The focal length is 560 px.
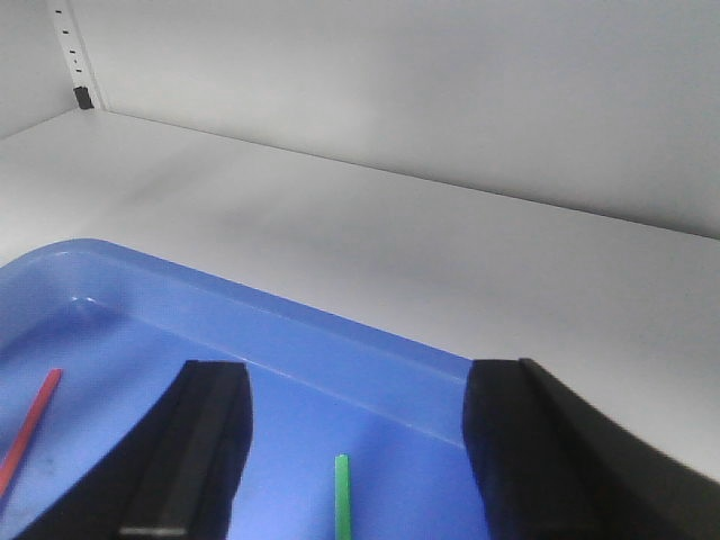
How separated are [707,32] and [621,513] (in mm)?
332

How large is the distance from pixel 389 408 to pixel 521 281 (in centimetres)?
12.9

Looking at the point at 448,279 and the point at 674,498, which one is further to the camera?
the point at 448,279

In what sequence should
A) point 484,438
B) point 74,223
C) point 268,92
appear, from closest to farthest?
point 484,438
point 74,223
point 268,92

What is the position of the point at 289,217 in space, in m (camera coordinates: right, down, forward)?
(-0.051, -0.026, 0.410)

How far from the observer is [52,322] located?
0.322 m

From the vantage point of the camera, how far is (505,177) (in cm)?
42.3

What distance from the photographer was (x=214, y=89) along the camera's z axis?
1.712ft

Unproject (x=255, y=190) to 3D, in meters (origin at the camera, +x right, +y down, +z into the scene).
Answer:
(-0.083, -0.050, 0.448)

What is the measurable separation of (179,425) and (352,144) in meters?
0.402

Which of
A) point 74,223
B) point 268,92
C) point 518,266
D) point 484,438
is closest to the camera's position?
point 484,438

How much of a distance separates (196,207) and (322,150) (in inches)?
5.03

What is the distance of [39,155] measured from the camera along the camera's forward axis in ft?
1.723

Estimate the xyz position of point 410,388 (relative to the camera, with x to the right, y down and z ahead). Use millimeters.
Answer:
(23, 61, 250)

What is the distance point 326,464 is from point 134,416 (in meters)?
0.097

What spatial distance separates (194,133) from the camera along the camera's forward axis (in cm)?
55.0

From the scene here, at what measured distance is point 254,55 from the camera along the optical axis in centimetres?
47.8

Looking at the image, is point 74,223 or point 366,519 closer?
point 366,519

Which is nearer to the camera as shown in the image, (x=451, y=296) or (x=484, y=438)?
(x=484, y=438)

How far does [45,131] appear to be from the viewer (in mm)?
573

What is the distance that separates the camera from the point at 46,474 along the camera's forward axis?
0.243 m

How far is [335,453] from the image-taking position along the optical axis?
0.799 feet

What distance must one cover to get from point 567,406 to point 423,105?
0.360m
